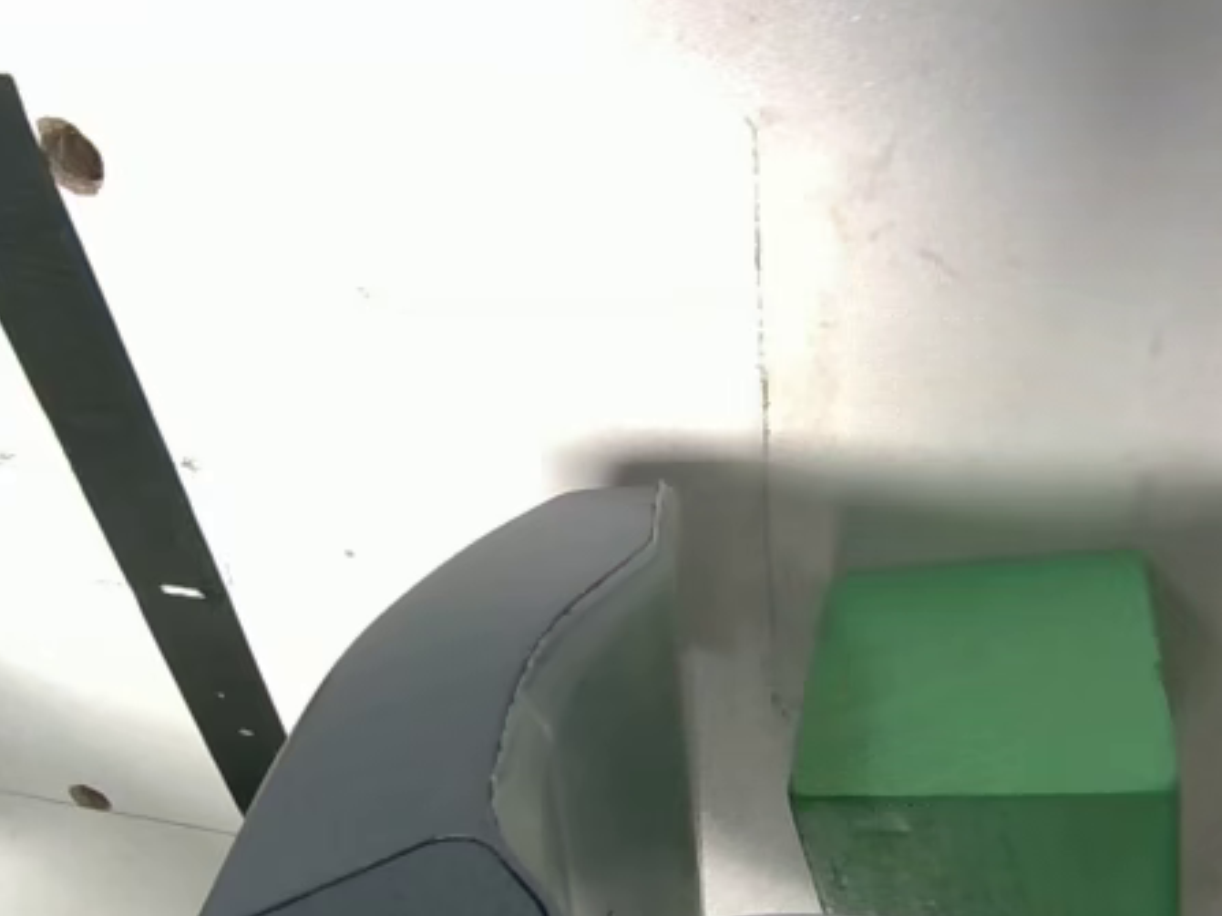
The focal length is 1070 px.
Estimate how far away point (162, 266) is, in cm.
14.1
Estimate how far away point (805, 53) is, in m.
0.106
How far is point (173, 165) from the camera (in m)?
0.131
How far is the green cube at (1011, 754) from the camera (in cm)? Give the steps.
True size ≈ 3.8 cm
Endpoints: (797, 769), (1171, 743)
Apparent size = √((1171 - 797)² + (769 - 743)²) = 375 px
Distance = focal length · true size / apparent size = 1070 · 3.8 / 375 = 10.8 cm
